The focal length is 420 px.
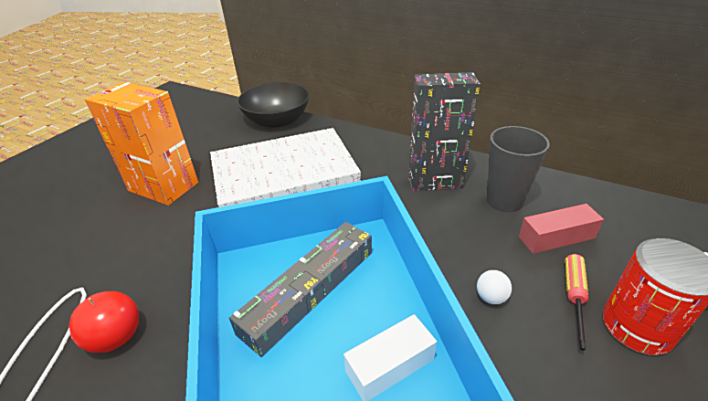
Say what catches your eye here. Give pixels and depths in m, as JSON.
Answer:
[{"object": "box", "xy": [441, 130], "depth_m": 0.608}, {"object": "book", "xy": [282, 167], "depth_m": 0.708}, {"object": "cup", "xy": [512, 167], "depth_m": 0.569}]

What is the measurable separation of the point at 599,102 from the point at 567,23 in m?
0.18

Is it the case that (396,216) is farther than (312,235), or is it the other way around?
(312,235)

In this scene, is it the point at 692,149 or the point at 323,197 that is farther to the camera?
the point at 692,149

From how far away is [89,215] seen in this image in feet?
2.17

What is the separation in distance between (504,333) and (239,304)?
31.5 centimetres

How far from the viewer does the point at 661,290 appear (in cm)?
38.8

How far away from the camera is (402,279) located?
0.53 meters

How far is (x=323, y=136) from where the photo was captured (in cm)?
78.3

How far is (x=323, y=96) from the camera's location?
117.3cm

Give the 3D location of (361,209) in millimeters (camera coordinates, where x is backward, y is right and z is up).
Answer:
(-602, 11, -13)

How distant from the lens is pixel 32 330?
1.632 ft

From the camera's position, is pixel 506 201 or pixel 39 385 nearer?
pixel 39 385

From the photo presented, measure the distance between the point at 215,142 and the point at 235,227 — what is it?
32.1 centimetres

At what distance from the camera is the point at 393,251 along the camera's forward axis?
0.57 m

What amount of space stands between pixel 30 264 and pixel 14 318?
0.308 ft

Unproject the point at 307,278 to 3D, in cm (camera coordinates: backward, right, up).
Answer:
(-49.7, -5.5, -9.2)

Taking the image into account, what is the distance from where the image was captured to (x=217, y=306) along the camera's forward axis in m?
0.51
